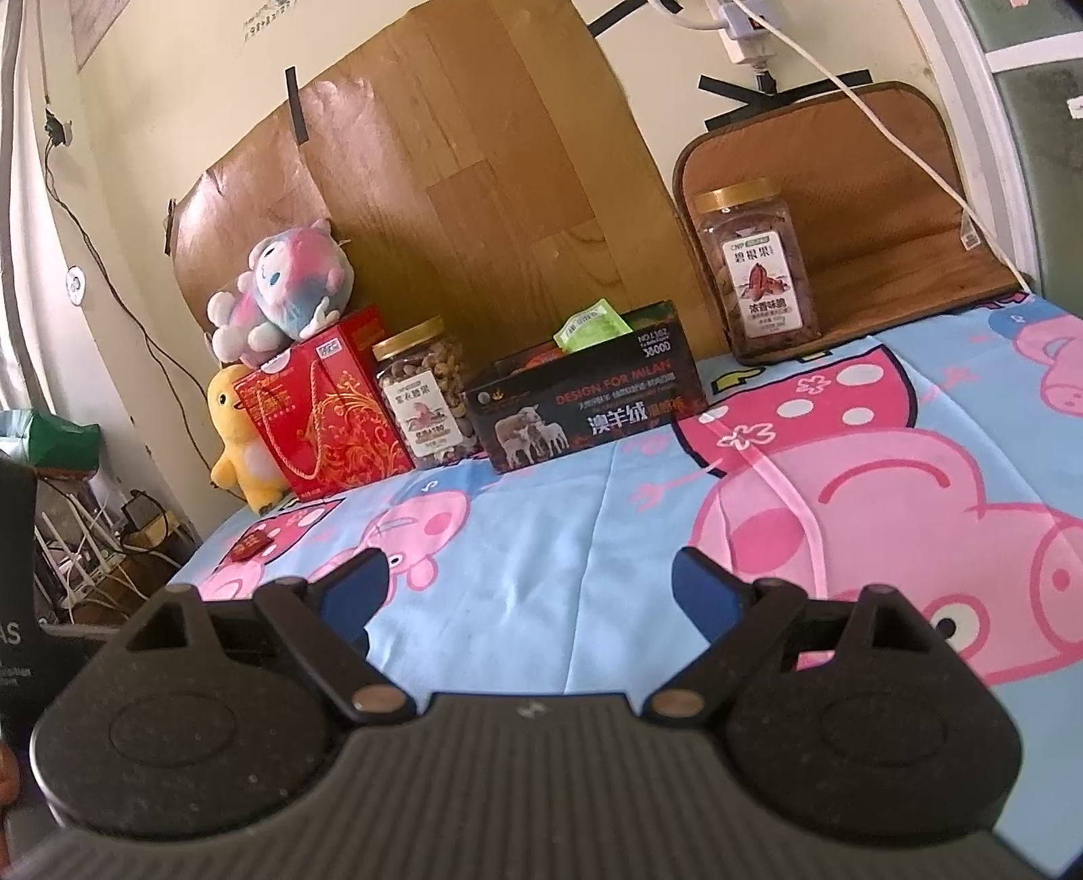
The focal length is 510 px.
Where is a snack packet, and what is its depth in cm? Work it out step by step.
Location: (600, 322)
Edges: (559, 348), (618, 314)
Apparent span = sqrt((618 - 559)^2 + (348 - 314)^2) = 68 px
Real span ≈ 6.6 cm
Distance = focal length * real span / apparent span = 510 * 6.6 / 68 = 49.5 cm
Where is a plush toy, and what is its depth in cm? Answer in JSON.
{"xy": [302, 273], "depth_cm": 52.5}
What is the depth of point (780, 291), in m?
0.409
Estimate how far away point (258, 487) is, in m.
0.659
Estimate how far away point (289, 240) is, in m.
0.540
